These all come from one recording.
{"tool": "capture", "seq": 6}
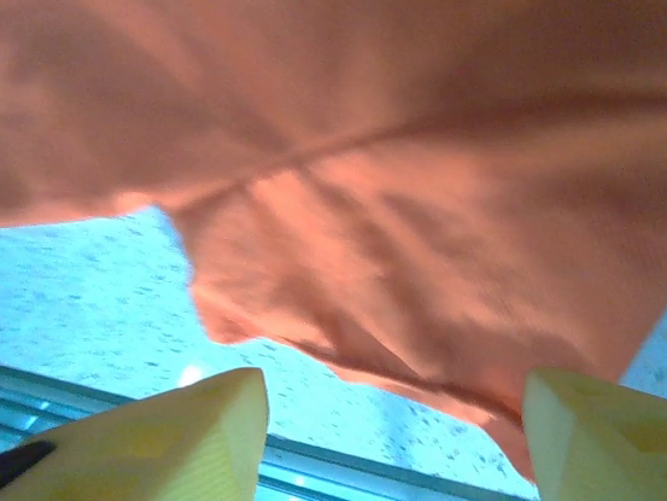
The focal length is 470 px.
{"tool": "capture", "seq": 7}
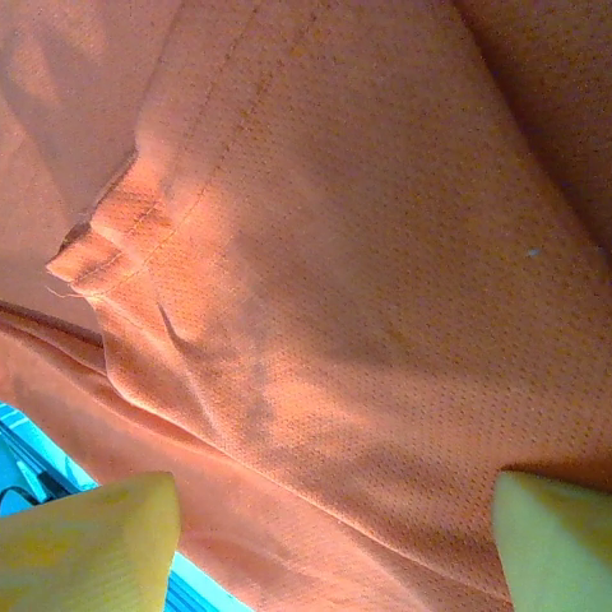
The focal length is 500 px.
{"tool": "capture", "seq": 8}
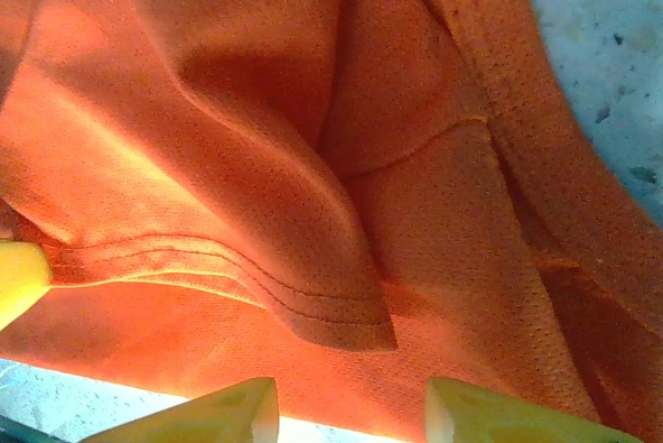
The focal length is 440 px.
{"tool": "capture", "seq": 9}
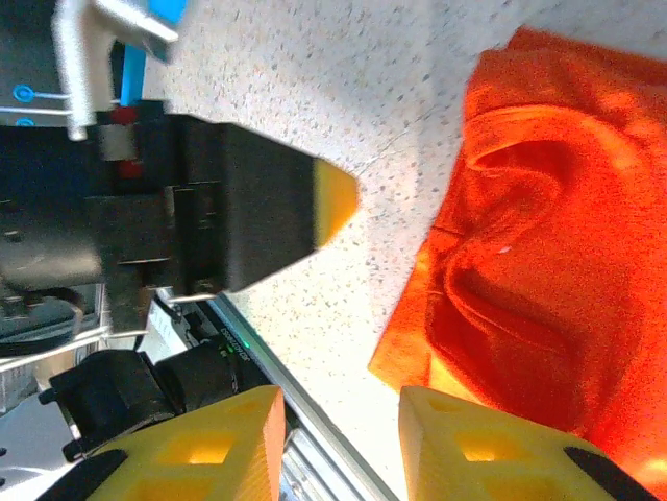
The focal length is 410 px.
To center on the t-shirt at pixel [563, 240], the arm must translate right.
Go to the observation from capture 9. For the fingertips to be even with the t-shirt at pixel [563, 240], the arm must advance 9.2 centimetres.
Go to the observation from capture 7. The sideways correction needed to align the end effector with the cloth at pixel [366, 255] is 0.5 centimetres right.
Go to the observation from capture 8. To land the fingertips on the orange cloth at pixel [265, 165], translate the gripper 1.9 centimetres left, 4.4 centimetres up and 2.5 centimetres forward.
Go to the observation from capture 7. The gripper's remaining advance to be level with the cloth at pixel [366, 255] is 1.6 centimetres.
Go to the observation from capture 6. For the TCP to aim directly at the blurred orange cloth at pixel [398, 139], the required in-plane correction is 0.1 centimetres right and 3.1 centimetres up.
